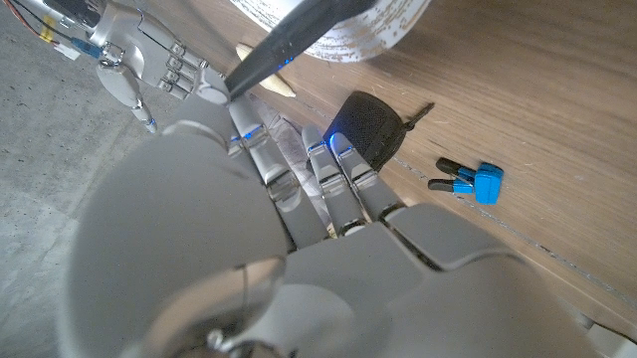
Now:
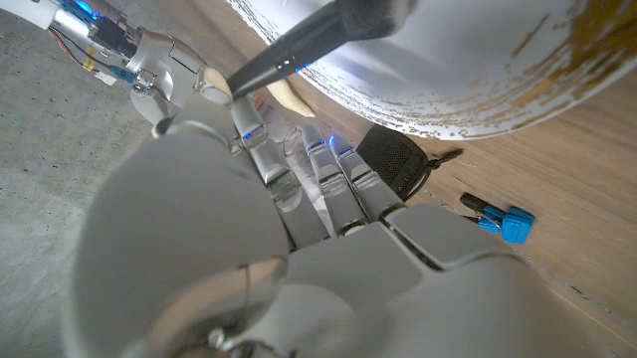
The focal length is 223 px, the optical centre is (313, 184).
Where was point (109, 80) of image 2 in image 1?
[72, 53]
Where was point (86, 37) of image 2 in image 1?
[41, 3]
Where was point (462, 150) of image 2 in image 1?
[433, 105]
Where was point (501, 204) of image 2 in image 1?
[472, 163]
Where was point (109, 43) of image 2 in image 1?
[68, 9]
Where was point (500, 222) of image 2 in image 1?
[472, 181]
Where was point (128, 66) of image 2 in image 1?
[93, 39]
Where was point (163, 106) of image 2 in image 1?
[135, 85]
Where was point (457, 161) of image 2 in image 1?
[429, 119]
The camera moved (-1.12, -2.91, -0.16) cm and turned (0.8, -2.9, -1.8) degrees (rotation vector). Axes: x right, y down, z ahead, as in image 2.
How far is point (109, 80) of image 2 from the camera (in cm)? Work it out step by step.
Match in image 1: (72, 53)
Lens distortion: small, but non-square pixels can throw off triangulation
Depth ≈ 31.6 cm
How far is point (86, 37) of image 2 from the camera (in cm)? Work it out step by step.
Match in image 1: (41, 3)
Lens distortion: small, but non-square pixels can throw off triangulation
Depth ≈ 26.2 cm
